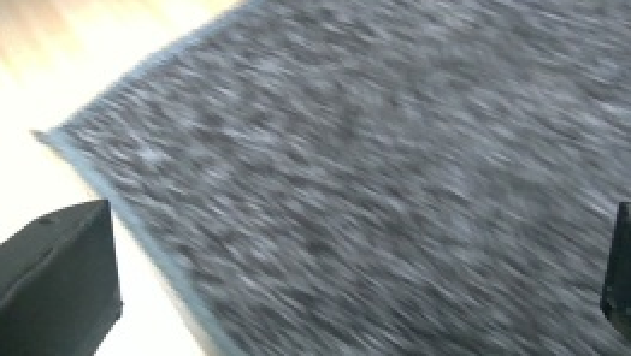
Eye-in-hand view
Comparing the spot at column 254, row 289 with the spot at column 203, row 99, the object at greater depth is the spot at column 203, row 99.
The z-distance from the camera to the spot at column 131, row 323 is 13 centimetres.
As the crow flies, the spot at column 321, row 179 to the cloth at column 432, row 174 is 3 centimetres.
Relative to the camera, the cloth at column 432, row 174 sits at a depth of 15 centimetres.
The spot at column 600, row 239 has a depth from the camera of 14 centimetres.
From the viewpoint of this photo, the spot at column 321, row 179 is 15 centimetres away.
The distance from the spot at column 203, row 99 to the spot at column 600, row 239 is 12 centimetres.
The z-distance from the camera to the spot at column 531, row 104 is 16 centimetres.
